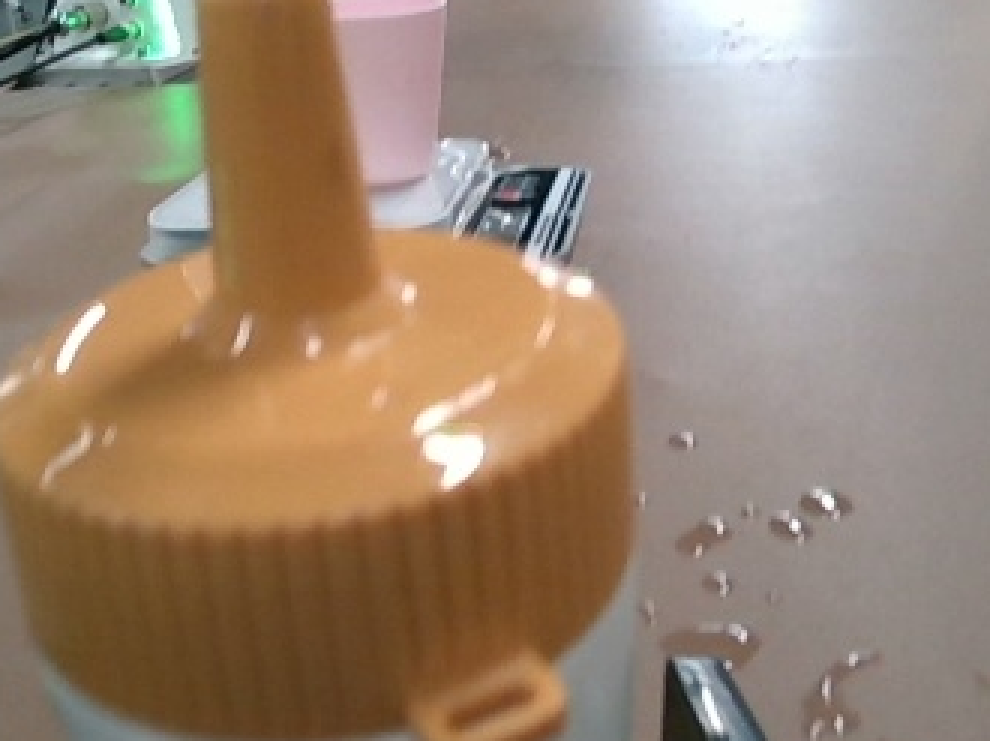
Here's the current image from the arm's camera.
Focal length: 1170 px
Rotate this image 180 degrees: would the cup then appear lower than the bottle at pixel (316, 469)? yes
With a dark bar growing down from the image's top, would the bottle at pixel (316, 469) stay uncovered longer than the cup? yes
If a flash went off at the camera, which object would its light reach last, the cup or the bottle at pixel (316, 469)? the cup
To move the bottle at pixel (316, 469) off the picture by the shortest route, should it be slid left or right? left
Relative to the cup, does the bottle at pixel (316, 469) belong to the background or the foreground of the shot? the foreground
